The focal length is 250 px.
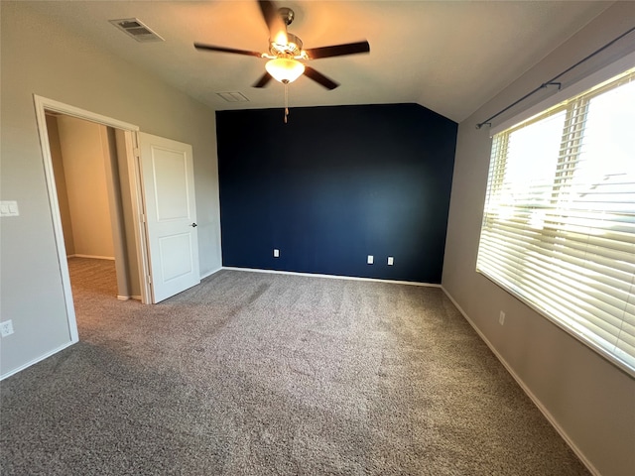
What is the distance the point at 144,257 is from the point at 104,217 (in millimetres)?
2867

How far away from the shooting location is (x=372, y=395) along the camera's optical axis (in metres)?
1.78

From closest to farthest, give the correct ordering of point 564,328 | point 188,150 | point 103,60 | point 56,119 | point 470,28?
point 564,328 < point 470,28 < point 103,60 < point 188,150 < point 56,119

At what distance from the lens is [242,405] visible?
1.67 meters

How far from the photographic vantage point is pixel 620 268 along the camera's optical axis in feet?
4.13

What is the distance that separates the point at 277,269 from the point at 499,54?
12.5 ft

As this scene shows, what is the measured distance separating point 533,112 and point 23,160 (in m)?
3.80

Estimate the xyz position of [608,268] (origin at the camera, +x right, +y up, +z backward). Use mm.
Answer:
(1506, -156, -1315)

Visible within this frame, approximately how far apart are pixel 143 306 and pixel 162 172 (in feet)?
5.35

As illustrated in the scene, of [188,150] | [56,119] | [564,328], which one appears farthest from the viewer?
[56,119]

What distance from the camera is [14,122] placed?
5.93 ft

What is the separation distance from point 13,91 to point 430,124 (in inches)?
166

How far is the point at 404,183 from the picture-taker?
3809 mm

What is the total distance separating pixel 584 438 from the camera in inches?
53.7

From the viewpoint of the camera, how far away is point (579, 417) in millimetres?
1404

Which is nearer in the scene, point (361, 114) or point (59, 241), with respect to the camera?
point (59, 241)

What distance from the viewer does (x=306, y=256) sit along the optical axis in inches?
170

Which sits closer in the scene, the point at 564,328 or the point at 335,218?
the point at 564,328

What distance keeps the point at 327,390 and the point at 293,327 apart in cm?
92

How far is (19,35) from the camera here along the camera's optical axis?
1.79 metres

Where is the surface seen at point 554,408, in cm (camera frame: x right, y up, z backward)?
(148, -106, -159)

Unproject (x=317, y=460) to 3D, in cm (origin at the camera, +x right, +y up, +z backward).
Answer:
(0, -116, -133)

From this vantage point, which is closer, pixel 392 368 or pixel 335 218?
pixel 392 368
